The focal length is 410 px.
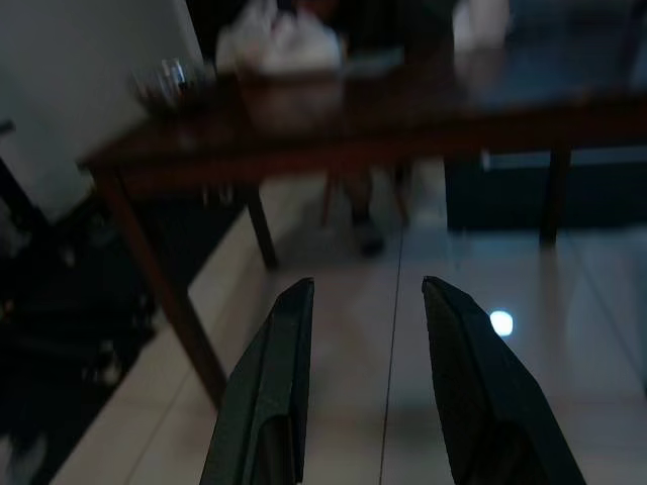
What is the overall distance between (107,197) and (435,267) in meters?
0.929

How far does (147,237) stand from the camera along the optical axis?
0.676m

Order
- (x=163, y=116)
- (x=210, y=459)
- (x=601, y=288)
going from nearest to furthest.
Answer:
(x=210, y=459)
(x=163, y=116)
(x=601, y=288)

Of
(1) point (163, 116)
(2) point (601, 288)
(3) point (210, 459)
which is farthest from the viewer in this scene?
(2) point (601, 288)

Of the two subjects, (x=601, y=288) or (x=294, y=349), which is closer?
(x=294, y=349)

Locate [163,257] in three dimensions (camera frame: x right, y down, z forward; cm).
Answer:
(-27.8, 3.6, 72.6)

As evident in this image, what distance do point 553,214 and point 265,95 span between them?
950 millimetres

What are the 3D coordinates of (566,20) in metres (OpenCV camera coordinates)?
(0.515, -0.451, 0.856)

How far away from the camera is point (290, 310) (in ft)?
0.287

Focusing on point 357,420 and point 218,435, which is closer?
point 218,435

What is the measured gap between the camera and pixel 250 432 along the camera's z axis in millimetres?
65

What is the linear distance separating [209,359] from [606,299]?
3.143ft

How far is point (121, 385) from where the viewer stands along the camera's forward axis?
1122 millimetres

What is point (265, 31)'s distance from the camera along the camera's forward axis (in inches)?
35.94

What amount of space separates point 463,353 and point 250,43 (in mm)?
907

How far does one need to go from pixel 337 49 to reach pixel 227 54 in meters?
0.234

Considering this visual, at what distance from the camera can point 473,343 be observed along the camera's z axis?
0.251ft

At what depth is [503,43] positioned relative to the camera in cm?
79.2

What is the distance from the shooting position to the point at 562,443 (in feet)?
0.225

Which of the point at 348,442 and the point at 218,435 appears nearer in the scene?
the point at 218,435

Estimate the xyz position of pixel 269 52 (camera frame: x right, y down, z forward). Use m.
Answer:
(-0.107, -0.384, 0.855)

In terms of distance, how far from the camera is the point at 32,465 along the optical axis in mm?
931

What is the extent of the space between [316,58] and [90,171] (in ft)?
1.584
